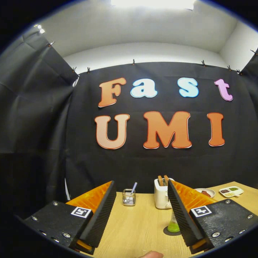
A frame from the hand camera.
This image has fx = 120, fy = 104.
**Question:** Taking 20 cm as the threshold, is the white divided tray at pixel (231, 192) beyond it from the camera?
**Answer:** yes

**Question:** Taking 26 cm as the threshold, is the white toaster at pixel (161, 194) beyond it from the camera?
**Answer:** yes

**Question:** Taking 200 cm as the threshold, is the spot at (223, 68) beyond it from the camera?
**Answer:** no

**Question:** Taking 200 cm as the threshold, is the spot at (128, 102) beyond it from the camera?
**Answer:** no

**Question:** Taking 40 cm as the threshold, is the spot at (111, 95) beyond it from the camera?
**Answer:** yes

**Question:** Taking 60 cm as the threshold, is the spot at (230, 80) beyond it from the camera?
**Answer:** yes

